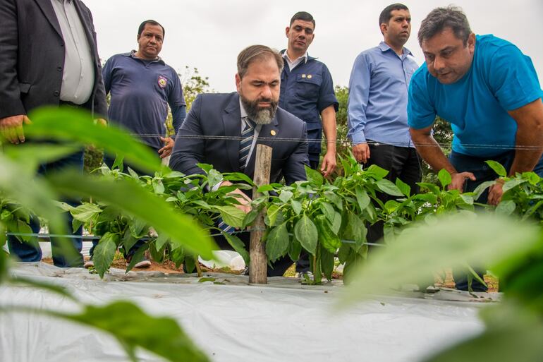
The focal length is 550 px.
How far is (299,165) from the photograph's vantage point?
2820 mm

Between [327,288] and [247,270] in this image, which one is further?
[247,270]

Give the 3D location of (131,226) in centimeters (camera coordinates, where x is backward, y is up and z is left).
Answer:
(-206, -17, 52)

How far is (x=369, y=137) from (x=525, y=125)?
98 centimetres

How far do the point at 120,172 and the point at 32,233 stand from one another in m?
0.39

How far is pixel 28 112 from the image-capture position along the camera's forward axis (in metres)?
2.50

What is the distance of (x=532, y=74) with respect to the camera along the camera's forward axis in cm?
235

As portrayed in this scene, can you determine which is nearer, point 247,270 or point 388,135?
point 247,270

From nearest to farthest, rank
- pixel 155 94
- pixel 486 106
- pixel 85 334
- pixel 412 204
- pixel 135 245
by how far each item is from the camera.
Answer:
pixel 85 334 → pixel 412 204 → pixel 486 106 → pixel 135 245 → pixel 155 94

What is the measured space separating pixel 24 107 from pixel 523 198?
2.12 m

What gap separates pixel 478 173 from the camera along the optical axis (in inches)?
103

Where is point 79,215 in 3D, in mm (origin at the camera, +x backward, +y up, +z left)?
(-2096, -131, 726)

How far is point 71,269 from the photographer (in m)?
2.31

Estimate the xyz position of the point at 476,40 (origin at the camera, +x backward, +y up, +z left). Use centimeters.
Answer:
(-246, 62, -91)

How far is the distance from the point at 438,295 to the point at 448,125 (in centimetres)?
867

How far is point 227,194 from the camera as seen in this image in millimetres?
2256

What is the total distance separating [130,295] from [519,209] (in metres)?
1.44

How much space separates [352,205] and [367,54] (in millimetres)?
1382

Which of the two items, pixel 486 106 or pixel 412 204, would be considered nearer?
pixel 412 204

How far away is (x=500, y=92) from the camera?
7.66 feet

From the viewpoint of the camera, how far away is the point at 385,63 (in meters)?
3.22

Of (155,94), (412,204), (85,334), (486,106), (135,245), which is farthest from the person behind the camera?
(155,94)

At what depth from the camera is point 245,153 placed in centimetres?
273
